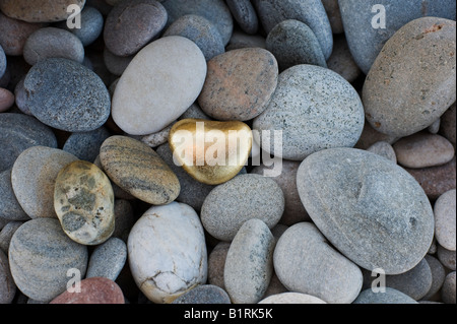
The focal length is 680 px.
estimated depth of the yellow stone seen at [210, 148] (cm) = 38.5
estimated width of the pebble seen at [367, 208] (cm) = 5.5
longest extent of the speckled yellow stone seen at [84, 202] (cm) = 4.5
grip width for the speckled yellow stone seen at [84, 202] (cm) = 3.1
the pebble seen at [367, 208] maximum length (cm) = 8.2
